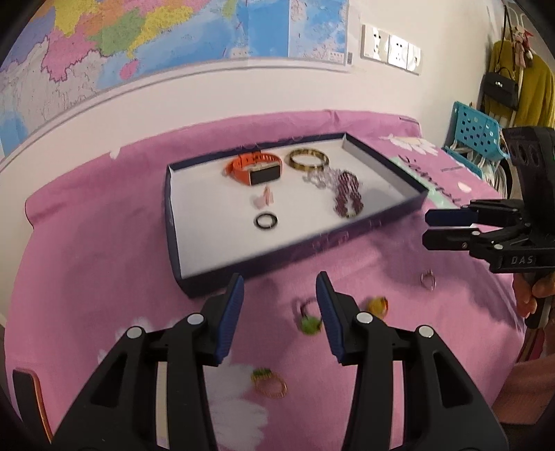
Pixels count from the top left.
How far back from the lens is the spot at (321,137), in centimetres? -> 32.9 centimetres.
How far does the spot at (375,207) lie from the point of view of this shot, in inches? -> 9.5 inches.
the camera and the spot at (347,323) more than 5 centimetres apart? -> Yes.
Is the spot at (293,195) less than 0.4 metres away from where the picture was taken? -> Yes.
